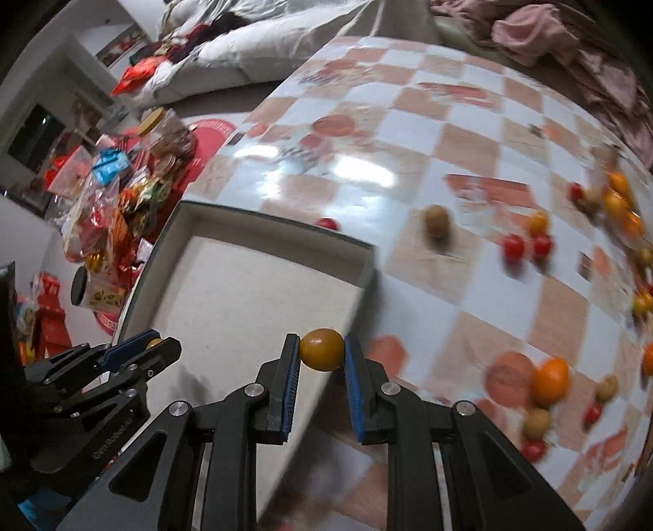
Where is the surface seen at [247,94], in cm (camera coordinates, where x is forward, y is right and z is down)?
(125.9, -47.7, -119.6)

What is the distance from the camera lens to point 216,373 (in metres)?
0.19

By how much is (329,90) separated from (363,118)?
9.0 cm

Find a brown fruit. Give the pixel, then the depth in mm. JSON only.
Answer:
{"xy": [438, 220], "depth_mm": 166}

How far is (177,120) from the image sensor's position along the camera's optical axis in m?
0.55

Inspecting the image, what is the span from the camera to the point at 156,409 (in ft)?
0.63

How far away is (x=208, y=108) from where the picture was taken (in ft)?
4.42

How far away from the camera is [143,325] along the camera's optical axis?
22.1 cm

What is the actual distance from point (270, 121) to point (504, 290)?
1.055 ft

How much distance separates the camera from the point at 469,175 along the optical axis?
0.19 metres

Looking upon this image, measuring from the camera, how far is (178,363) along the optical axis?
0.20 metres

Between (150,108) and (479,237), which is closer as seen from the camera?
(479,237)

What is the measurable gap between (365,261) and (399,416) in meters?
0.13

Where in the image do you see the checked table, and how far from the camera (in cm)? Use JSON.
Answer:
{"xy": [469, 286], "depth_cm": 16.5}

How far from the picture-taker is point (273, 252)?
21.2 cm

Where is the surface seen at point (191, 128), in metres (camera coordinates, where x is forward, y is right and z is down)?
(0.694, -0.461, -0.537)

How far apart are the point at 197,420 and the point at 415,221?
19.4cm

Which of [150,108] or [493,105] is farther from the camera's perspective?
[150,108]

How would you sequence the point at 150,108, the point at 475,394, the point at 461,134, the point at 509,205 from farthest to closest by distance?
the point at 150,108 > the point at 461,134 > the point at 509,205 > the point at 475,394
